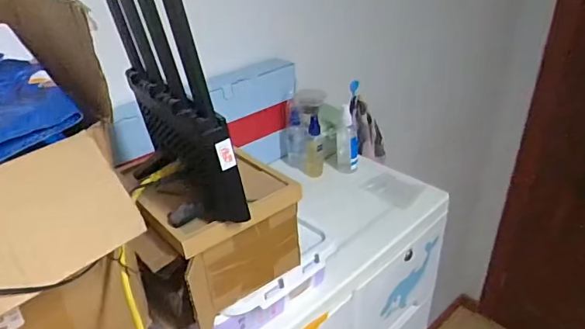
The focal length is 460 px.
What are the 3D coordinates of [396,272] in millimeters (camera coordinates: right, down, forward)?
(169, 176, 745)

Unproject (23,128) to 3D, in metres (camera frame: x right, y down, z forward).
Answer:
(-0.193, -0.026, 0.330)

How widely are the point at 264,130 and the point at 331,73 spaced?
0.36 meters

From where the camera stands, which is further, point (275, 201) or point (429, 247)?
point (429, 247)

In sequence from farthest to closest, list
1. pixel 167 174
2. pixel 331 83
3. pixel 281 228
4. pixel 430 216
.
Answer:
pixel 331 83 → pixel 430 216 → pixel 281 228 → pixel 167 174

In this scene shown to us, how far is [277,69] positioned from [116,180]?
0.51 m

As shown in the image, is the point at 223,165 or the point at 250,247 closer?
the point at 223,165

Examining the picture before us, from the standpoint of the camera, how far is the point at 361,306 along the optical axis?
2.352 feet

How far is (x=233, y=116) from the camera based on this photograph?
804mm

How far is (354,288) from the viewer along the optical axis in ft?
2.21

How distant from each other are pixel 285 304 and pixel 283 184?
191 millimetres

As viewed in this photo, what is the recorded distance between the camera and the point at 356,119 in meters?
1.12

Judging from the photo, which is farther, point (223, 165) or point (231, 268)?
point (231, 268)

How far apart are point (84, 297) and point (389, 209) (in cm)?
52.6

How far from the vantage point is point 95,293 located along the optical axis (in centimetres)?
40.6

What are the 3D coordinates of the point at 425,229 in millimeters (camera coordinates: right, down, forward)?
(217, 105, 747)

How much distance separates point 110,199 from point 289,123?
543 mm

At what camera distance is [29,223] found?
31.9 cm

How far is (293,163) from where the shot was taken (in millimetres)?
907

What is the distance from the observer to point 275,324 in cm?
59.5

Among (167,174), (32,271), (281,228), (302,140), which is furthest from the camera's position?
(302,140)

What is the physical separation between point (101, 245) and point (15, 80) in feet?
0.50

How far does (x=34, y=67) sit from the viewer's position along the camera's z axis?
37.7cm
